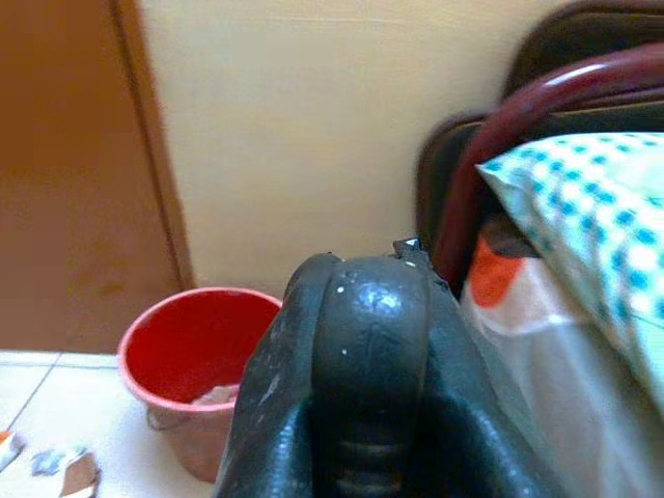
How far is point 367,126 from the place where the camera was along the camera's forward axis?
641 mm

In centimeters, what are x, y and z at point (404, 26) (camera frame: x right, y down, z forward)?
(9.4, -29.2, 56.6)

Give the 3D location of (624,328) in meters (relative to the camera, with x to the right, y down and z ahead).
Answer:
(0.219, 0.065, 0.317)

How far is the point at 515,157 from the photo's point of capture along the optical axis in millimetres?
498

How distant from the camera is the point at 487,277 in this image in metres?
0.530

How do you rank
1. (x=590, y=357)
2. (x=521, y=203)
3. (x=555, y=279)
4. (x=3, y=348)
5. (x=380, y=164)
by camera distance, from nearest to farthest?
(x=590, y=357)
(x=555, y=279)
(x=521, y=203)
(x=380, y=164)
(x=3, y=348)

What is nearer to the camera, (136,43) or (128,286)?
(136,43)

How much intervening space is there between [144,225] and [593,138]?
2.342 feet

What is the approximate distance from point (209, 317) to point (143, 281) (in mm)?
167

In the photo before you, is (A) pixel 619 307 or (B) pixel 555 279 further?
(B) pixel 555 279

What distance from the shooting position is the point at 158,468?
0.778 m

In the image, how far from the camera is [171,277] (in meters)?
0.841

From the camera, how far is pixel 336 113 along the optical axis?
0.633 m

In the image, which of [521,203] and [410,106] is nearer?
[521,203]

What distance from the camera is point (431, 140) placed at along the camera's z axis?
0.620 m

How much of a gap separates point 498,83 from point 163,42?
0.480 meters

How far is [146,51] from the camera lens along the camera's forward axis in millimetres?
600

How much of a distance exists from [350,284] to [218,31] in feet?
2.024

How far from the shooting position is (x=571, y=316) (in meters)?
0.396

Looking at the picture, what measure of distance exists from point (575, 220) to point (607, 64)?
22.8cm

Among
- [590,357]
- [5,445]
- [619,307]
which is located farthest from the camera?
[5,445]

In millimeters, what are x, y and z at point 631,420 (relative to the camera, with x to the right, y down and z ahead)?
(224, 134, 317)

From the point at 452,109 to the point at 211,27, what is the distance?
14.26 inches
